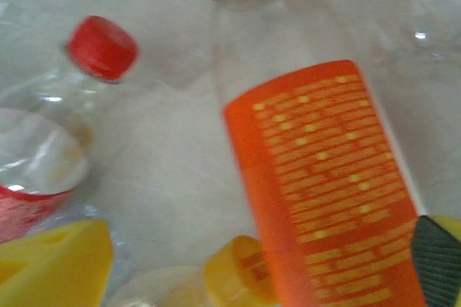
how far is it the orange-banded bottle at (335, 204) to the red cap at (100, 46)
Use cm. A rough figure will do. Don't use digits. Answer: thirteen centimetres
Does a 1 centimetre opening suffice to grasp the red cap across its width? (yes/no) Answer: no
